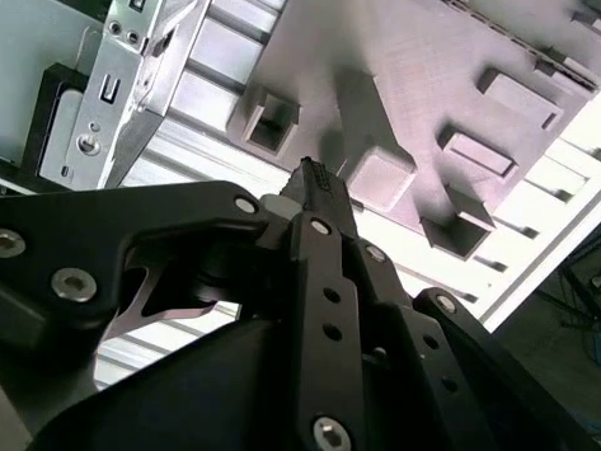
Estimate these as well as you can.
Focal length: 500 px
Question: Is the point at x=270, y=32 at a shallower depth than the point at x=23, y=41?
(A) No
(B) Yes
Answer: A

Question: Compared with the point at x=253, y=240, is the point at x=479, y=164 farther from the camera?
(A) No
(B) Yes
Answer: B

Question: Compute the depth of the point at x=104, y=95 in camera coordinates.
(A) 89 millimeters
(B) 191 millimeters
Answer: B

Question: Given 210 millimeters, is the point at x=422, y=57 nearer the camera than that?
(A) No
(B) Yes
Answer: A

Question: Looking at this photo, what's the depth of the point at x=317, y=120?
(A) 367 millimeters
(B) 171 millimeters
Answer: A

